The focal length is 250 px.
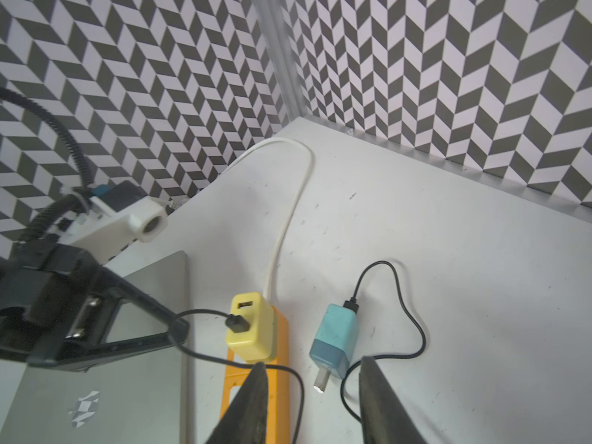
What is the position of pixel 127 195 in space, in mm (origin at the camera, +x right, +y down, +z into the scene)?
(-152, -21, 223)

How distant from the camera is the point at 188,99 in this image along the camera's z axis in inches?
17.58

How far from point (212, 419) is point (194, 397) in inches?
1.10

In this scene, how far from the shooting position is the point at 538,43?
225mm

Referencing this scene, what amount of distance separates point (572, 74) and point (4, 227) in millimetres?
704

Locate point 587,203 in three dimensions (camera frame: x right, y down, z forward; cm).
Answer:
(29.9, -1.8, 25.8)

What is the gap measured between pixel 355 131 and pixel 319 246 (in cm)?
24.8

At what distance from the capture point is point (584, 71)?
8.37 inches

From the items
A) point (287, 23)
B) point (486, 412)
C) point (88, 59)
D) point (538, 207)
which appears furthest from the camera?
point (287, 23)

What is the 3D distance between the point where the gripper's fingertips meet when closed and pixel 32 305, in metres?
0.17

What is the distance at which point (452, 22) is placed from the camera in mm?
266

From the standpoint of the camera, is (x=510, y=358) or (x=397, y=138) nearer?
(x=510, y=358)

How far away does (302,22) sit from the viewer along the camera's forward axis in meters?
0.42

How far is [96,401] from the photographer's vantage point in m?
0.25

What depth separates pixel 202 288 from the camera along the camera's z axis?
1.017 ft

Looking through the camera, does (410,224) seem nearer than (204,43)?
Yes

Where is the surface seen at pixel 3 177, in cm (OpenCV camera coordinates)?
(-41.2, -5.8, 34.9)

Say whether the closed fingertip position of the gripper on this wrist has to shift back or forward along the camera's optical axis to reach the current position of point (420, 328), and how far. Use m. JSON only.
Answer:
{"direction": "forward", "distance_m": 0.127}

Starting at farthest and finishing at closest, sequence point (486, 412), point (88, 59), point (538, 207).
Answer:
point (88, 59) > point (538, 207) > point (486, 412)

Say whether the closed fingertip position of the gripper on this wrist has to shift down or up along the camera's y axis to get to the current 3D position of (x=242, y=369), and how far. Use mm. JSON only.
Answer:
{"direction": "down", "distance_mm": 61}

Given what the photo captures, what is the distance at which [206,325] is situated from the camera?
274mm

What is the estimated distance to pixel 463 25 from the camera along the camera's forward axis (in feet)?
0.85

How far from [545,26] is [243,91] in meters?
0.43

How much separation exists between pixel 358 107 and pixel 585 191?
297 millimetres

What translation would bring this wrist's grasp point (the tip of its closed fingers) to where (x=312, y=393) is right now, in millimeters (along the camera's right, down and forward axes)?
(10, 85, 118)

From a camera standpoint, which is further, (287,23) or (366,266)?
(287,23)

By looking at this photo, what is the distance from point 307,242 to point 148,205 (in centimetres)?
18.0
